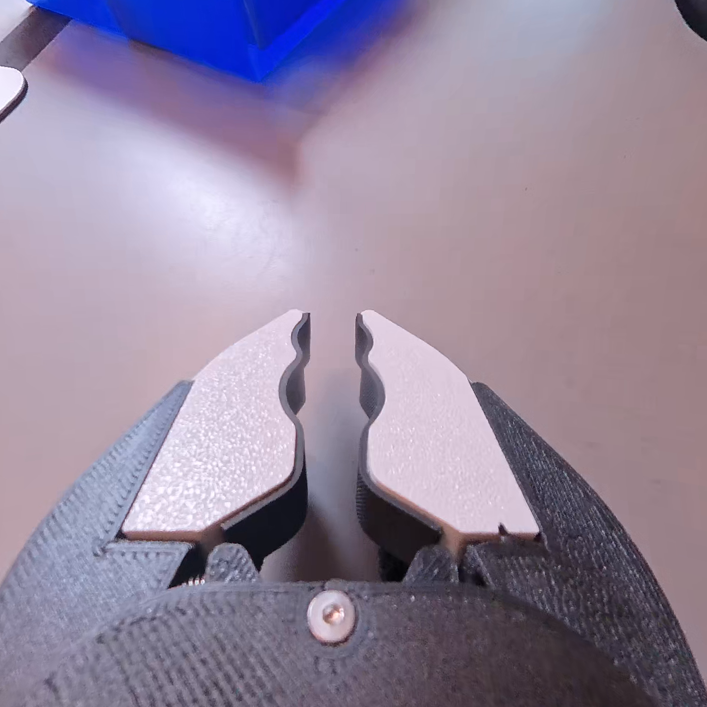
**Depth of the tabletop at <528, 228> from the viewer? Report lengths in cm.**
approx. 18.6 centimeters

**Depth of the spot at pixel <265, 71> from the viewer? Report lengths in cm.**
approx. 24.3 centimeters

**Depth of the spot at pixel <339, 170> from the viewer? Report lengths in cm.**
approx. 21.2 centimeters

**Depth of the spot at pixel <338, 111> from the viewer? Report lengths in cm.**
approx. 23.1 centimeters

**Depth of the spot at pixel <566, 7> from the viewer? Report lengths in cm.**
approx. 25.3 centimeters

